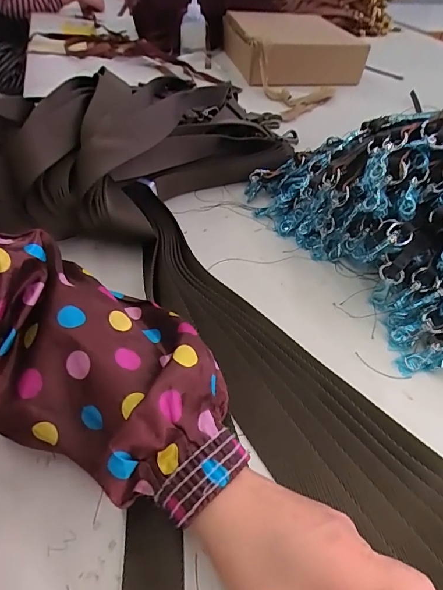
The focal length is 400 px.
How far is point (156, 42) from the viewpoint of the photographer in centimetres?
95.1

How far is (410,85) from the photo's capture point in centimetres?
92.3

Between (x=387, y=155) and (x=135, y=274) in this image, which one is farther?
(x=135, y=274)

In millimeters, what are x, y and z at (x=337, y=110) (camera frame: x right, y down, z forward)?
(232, -370, 794)

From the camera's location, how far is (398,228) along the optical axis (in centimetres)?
38.1

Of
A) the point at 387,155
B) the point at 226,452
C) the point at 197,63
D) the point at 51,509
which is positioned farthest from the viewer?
the point at 197,63

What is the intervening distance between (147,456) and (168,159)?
355mm

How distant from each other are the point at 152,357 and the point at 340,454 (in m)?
0.15

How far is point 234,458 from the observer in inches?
8.86

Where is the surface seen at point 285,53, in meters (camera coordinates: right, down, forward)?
(0.128, -0.483, 0.788)

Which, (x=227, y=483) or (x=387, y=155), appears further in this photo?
(x=387, y=155)

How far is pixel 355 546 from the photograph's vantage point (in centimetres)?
19.6

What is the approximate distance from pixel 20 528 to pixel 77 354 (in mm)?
113

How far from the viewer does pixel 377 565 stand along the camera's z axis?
19.0cm

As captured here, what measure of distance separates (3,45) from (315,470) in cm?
168.2

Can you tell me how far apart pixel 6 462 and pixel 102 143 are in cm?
27.4

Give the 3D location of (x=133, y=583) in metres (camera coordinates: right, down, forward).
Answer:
(-0.051, 0.167, 0.230)

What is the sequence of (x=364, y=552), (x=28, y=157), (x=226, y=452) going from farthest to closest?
1. (x=28, y=157)
2. (x=226, y=452)
3. (x=364, y=552)

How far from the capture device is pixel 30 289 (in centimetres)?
26.0

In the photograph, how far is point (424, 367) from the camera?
1.154 ft

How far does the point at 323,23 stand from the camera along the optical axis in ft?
3.62

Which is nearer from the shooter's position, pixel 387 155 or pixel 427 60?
pixel 387 155

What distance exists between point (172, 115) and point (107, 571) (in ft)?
1.38
